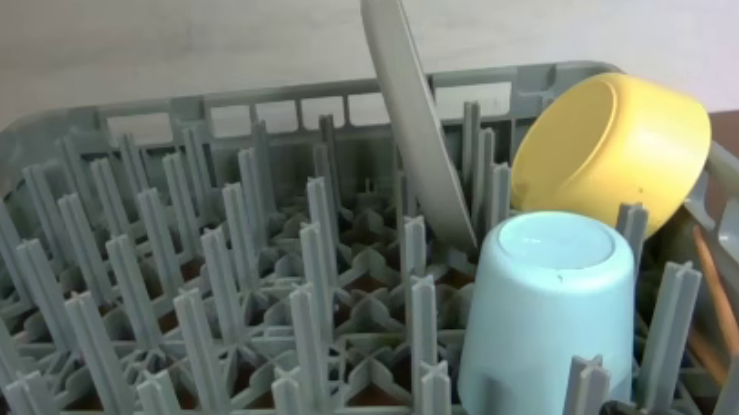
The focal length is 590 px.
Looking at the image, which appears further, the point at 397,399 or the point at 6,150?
the point at 6,150

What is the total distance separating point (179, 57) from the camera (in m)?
0.581

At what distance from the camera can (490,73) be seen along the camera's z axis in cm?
49.0

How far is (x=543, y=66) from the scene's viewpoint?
483 mm

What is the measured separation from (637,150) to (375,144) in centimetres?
22.5

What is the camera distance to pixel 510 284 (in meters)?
0.234

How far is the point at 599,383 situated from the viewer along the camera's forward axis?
0.214 metres

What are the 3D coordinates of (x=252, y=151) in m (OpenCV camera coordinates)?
(-0.095, -0.044, 0.470)

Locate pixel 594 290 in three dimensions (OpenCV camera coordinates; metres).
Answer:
(0.082, 0.031, 0.226)

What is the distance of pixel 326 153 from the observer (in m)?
0.492

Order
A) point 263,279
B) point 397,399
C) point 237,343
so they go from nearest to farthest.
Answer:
point 397,399 < point 237,343 < point 263,279

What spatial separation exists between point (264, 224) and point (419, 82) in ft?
0.635

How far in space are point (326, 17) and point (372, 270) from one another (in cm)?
28.3

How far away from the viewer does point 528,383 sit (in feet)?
0.795

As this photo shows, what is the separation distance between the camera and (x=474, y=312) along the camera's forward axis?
0.856 ft

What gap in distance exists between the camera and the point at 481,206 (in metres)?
0.430

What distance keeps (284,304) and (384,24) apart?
173 millimetres

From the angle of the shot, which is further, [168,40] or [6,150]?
[168,40]

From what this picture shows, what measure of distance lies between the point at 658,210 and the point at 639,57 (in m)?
0.337

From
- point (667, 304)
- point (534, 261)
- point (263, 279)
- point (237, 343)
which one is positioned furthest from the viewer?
point (263, 279)

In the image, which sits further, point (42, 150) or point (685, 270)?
point (42, 150)

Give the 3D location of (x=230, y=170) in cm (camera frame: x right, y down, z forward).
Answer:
(-12.3, -3.3, 51.1)

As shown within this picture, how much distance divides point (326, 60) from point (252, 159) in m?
0.172
